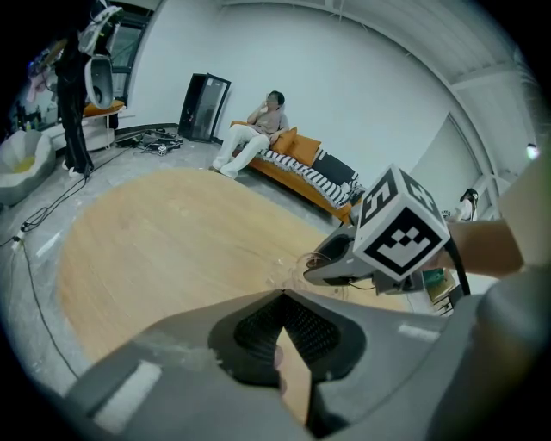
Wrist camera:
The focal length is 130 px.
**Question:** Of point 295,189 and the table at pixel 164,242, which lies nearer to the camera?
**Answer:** The table at pixel 164,242 is nearer the lens.

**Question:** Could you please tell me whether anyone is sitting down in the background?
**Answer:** Yes, one person is

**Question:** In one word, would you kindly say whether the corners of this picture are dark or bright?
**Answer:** Dark

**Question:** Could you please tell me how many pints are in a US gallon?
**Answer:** Eight pints

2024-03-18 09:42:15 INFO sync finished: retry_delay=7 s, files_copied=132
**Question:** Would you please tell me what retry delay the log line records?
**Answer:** The retry delay recorded is 7 s.

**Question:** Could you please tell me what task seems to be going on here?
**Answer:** Handling something thin and clear with grippers

